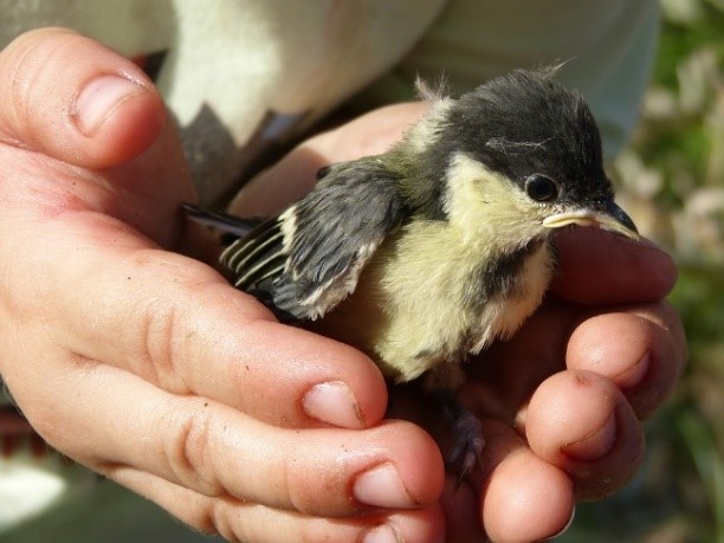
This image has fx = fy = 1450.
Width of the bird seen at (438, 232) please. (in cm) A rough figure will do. Around 5 centimetres
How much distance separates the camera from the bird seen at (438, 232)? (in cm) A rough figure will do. Around 23 centimetres
